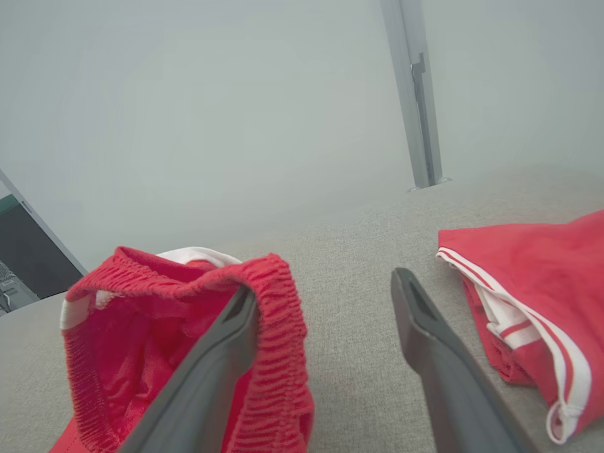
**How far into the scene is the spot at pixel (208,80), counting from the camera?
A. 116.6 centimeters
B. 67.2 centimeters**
B.

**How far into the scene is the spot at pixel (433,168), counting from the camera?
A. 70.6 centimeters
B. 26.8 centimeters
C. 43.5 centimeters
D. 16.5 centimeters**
A.

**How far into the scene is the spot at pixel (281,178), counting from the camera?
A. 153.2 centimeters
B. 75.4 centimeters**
B.

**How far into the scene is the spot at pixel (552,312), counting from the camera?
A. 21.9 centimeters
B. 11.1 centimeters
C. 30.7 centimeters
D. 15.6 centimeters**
D.

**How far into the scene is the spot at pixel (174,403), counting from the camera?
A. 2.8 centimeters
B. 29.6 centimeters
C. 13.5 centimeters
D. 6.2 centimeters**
D.

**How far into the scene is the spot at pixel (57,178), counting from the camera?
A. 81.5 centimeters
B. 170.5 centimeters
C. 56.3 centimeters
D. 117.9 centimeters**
A.

